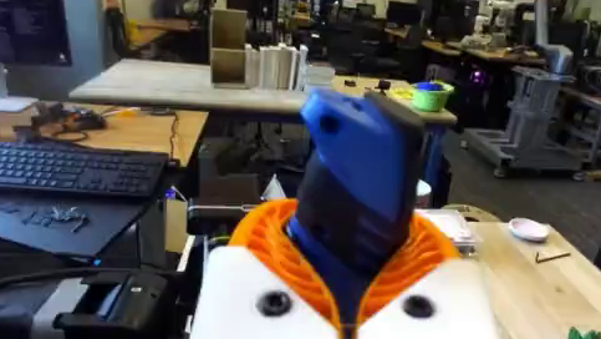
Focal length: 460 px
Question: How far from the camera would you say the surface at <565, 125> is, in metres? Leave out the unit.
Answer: 3.99

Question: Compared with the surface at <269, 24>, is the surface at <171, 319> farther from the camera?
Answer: no

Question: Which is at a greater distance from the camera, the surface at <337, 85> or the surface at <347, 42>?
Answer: surface at <347, 42>

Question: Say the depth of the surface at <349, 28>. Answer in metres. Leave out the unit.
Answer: 4.97

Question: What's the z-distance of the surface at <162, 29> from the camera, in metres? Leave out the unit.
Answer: 4.02

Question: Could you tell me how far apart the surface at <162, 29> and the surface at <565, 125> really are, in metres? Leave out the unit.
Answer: 3.67

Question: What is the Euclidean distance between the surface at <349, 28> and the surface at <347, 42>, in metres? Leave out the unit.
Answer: 0.19

